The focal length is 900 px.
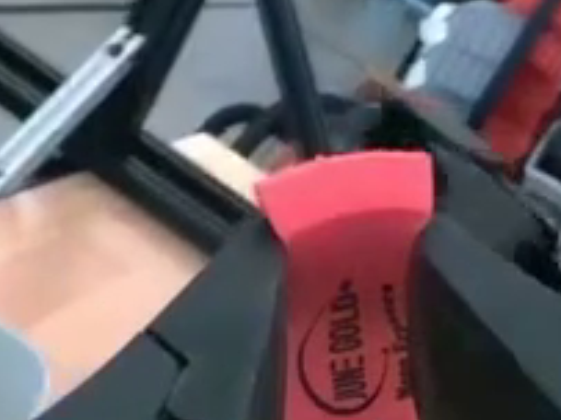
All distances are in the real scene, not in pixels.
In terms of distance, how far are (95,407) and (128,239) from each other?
535 mm

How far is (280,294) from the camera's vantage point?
0.086 m

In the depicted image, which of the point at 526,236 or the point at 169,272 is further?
the point at 169,272

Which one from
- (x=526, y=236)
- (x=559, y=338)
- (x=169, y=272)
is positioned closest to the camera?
(x=559, y=338)

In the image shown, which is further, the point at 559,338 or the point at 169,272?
the point at 169,272

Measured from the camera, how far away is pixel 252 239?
9.9cm

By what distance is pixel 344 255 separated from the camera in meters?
0.104

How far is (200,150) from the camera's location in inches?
28.97

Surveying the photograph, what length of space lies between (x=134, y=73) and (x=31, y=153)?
0.307 ft

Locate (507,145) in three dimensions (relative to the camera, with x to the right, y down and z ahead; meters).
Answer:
(0.623, -0.183, 2.475)

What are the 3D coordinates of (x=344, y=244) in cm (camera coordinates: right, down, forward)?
(0.7, 0.4, 10.3)

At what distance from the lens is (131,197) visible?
2.082ft

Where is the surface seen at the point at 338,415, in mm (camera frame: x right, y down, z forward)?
(7, 25, 115)

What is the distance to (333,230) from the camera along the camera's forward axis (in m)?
0.103

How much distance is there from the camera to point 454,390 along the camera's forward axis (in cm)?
8.6

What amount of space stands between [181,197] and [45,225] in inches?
4.55

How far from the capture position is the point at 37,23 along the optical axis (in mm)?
3167

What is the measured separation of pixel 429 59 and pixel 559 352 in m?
2.700

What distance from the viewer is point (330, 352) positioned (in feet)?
0.362

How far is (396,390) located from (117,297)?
1.403 feet

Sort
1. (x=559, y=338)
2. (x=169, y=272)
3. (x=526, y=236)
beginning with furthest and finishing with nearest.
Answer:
(x=169, y=272) > (x=526, y=236) > (x=559, y=338)

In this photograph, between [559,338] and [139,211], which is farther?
[139,211]

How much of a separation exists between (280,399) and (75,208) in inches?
20.48
